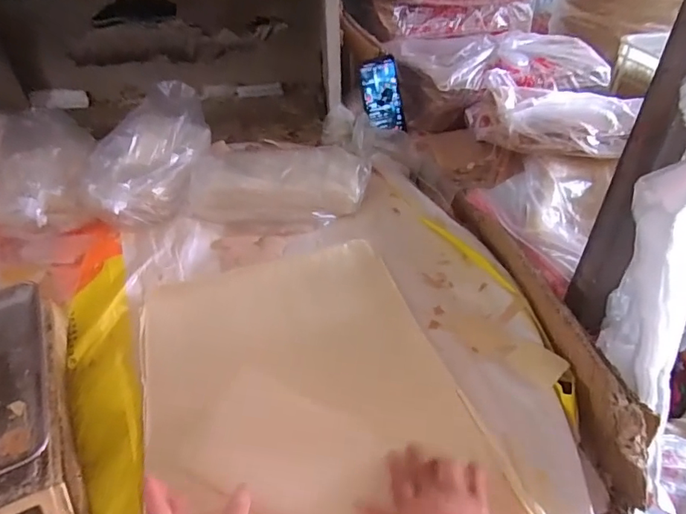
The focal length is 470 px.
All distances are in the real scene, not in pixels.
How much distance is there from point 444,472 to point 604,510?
0.704 feet

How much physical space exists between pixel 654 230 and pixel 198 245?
0.585 meters

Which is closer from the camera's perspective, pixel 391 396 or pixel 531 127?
pixel 391 396

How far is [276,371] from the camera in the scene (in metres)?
0.553

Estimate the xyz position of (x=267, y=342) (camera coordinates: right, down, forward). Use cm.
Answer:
(-9.4, 10.6, 58.6)

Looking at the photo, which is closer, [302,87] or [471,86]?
[471,86]

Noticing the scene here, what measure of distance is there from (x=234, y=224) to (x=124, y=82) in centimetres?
72.3

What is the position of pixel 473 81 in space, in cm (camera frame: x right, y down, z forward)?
(24.9, -33.4, 90.4)

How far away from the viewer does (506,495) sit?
1.428 feet

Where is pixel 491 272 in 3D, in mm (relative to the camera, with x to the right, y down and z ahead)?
(215, 22, 690)

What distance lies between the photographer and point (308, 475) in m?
0.464

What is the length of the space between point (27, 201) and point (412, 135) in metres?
0.676

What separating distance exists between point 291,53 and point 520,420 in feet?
3.533

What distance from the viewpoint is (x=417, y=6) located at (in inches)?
42.43

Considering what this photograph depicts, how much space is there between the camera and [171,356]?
570mm

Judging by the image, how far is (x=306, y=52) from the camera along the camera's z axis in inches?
49.11

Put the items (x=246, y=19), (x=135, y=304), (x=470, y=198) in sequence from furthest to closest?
(x=246, y=19), (x=470, y=198), (x=135, y=304)

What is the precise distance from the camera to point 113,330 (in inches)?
24.03

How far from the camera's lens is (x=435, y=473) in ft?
1.391

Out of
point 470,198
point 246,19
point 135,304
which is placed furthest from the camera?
point 246,19

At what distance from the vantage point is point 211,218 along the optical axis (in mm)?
769

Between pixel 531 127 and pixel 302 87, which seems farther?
pixel 302 87

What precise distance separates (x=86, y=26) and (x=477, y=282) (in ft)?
3.490
